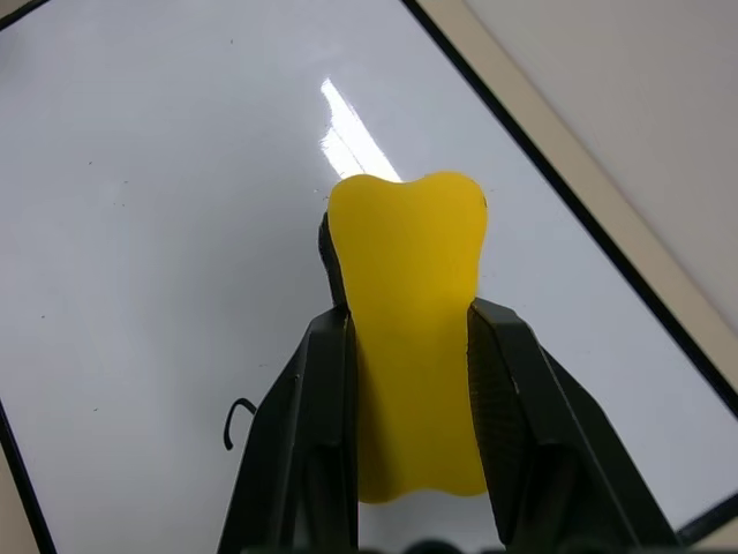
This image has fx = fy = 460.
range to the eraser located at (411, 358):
9.1 centimetres
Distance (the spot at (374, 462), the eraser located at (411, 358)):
2.3 centimetres
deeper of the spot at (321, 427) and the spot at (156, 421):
the spot at (156, 421)
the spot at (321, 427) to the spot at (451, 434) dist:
3.7 centimetres
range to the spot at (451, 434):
9.0 centimetres
